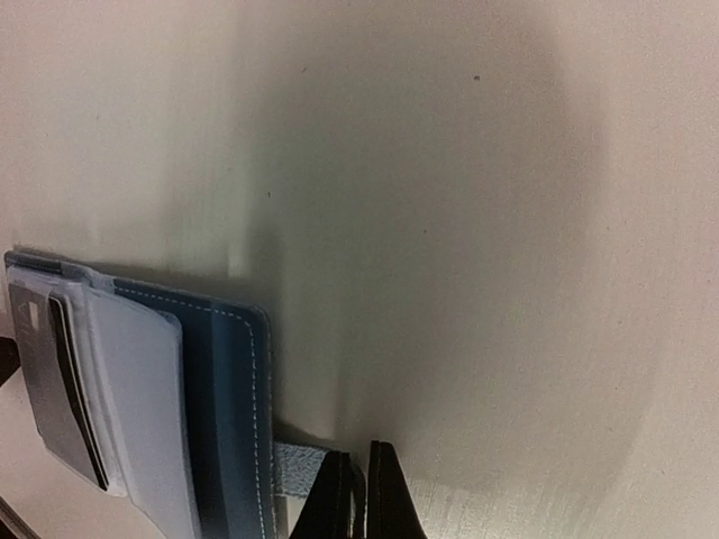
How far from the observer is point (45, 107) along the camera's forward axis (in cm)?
11.9

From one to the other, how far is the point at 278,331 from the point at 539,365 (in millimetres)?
65

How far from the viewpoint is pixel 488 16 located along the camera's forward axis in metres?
0.070

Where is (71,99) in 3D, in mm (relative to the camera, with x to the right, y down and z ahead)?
(-109, -66, 112)

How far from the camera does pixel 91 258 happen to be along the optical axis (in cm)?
11.8

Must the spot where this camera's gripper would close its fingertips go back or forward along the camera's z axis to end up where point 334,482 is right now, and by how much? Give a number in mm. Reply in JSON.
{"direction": "back", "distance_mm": 18}

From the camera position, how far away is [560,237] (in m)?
0.074

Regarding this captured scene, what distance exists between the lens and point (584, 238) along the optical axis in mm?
73

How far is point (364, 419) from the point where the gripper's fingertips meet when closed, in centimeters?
1.4

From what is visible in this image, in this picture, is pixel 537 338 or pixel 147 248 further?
pixel 147 248

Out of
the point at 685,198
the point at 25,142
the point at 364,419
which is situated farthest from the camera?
the point at 25,142

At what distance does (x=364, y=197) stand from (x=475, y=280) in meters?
0.031

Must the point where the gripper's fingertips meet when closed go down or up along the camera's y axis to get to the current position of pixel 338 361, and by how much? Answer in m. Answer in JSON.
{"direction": "up", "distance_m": 0.030}

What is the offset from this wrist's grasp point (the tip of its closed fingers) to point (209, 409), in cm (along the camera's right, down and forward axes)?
(-3.7, -1.5, 0.1)

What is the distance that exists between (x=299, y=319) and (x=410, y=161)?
0.047 metres

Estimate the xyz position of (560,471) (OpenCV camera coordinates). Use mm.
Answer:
(54, 52, 81)

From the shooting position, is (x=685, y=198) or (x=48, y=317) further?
(x=48, y=317)

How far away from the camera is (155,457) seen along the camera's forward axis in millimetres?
102

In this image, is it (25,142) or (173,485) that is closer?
(173,485)

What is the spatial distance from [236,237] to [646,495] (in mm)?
137

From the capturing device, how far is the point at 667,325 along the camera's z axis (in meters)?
0.068

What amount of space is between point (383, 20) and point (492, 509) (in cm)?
12.9

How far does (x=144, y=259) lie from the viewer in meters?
0.109

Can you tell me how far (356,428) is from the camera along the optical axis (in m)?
0.096

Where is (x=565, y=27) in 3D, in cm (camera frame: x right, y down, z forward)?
(4.8, -5.4, 6.5)

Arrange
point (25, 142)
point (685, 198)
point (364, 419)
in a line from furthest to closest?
point (25, 142) > point (364, 419) > point (685, 198)

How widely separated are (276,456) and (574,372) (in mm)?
80
